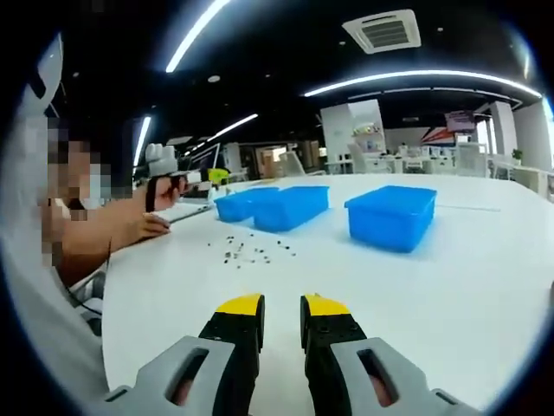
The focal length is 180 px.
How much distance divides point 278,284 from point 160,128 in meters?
5.121

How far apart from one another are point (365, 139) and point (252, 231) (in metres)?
4.004

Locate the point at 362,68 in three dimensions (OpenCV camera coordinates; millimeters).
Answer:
(1518, -2696, 2464)

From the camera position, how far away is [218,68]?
2.240 metres

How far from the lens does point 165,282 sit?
0.690ft

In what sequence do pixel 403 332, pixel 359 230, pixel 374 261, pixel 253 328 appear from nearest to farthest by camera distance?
pixel 253 328 → pixel 403 332 → pixel 374 261 → pixel 359 230

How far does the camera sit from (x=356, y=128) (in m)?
3.621

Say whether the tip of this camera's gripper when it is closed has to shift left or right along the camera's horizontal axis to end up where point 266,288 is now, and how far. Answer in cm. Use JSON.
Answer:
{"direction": "left", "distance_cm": 3.0}

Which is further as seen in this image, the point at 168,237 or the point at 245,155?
the point at 245,155

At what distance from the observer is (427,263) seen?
0.159m

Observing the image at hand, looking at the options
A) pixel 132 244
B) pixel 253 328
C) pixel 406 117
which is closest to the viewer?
pixel 253 328

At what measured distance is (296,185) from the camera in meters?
0.930

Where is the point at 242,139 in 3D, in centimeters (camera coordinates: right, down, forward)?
(-107.9, -186.0, 459.7)

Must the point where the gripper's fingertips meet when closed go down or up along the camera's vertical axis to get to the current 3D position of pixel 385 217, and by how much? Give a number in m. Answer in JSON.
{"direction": "up", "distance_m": 0.044}

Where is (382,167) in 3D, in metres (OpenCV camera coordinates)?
(1.610, -0.670, 2.599)

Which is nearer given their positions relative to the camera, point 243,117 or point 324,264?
point 324,264

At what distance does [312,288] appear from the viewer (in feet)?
0.584

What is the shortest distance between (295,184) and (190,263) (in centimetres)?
76.6

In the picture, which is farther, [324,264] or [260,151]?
[260,151]

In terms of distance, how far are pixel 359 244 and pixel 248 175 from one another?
467.2 cm

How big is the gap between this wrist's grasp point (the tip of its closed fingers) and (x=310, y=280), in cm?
7.1

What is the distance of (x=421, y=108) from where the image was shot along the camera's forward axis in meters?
3.427

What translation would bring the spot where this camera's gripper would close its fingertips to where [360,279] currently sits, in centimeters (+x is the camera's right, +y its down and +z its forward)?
(7.2, 2.0, 4.6)

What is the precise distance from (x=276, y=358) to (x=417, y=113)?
5.829 m

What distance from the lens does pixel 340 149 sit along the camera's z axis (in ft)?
15.325

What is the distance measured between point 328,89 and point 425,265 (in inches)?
174.32

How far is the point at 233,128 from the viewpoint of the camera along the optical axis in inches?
177.90
